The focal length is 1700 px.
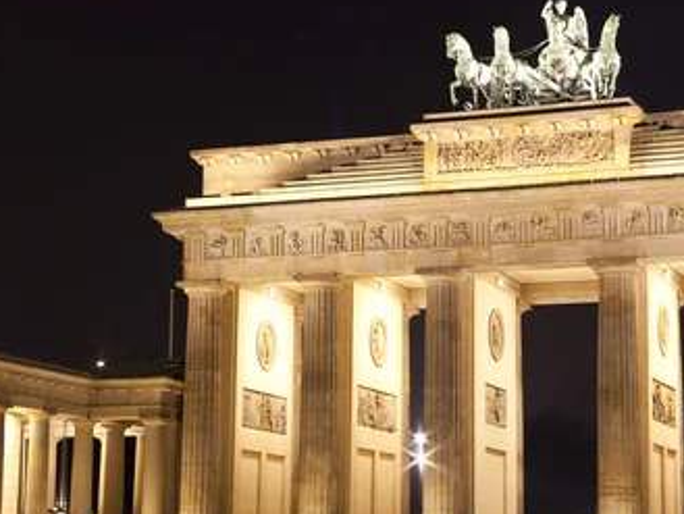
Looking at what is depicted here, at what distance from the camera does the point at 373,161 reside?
67.4 meters

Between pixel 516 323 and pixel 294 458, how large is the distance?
11355 millimetres

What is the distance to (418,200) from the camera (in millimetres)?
65004

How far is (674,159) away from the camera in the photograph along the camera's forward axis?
6227 cm

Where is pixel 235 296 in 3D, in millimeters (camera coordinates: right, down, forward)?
(-4286, 1599, 68964)

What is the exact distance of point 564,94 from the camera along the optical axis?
6534 centimetres

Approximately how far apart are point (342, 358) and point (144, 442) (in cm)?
1076

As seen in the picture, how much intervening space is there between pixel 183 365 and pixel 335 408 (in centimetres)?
971

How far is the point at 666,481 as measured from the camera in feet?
214

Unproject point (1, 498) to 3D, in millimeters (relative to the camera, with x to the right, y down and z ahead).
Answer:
(-13398, 9480, 67072)

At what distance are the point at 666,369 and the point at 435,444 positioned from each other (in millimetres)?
9713

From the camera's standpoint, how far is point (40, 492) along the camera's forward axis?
2753 inches

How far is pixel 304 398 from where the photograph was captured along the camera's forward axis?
2638 inches

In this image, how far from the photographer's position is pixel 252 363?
70.5 metres

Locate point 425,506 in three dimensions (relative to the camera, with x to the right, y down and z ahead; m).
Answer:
(3.12, 9.36, 63.72)

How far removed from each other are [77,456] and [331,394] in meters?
12.5

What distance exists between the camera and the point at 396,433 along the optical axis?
71.8m

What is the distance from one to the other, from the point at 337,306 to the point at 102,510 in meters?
14.5
